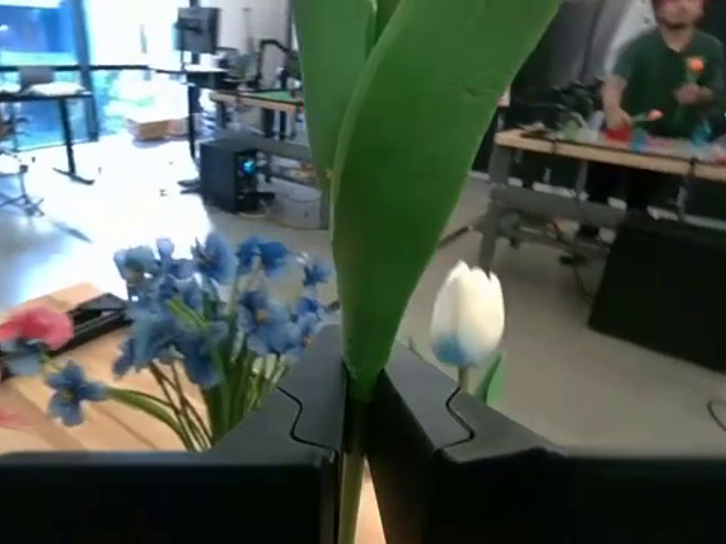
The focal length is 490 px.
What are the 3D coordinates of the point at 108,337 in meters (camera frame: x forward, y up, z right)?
(0.700, -0.099, -0.381)

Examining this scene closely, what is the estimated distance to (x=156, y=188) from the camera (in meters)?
3.908

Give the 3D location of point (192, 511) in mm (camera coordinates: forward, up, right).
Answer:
(34, -17, -12)

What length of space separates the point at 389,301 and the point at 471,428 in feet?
0.082

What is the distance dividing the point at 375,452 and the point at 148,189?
4.259 meters

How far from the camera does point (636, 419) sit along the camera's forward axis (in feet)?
6.662

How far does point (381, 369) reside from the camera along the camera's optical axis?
83 millimetres

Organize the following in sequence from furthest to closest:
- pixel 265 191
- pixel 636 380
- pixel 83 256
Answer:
pixel 265 191, pixel 83 256, pixel 636 380

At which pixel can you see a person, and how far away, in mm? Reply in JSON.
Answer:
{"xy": [673, 68], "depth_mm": 2578}

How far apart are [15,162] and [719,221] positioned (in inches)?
192.08

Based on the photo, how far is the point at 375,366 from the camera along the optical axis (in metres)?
0.084

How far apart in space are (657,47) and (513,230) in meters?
1.139

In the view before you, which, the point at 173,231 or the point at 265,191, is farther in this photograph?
the point at 265,191

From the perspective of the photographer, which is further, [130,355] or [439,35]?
[130,355]

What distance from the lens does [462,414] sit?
6.9cm

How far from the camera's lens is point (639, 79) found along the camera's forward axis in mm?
2660

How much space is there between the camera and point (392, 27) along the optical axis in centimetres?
7.1

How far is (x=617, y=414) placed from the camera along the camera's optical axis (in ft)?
6.722
